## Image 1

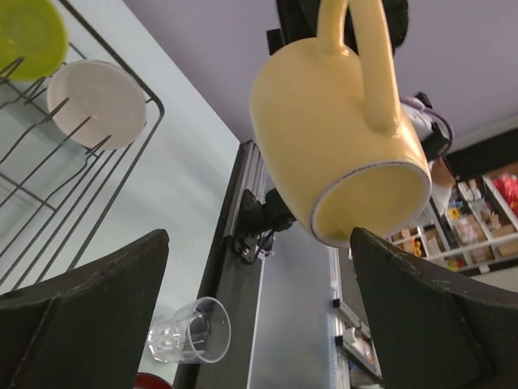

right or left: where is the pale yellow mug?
Right
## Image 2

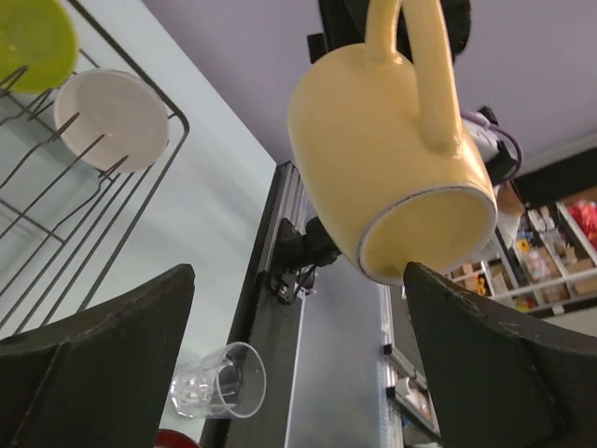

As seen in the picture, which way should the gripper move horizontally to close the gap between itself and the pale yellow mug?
Right
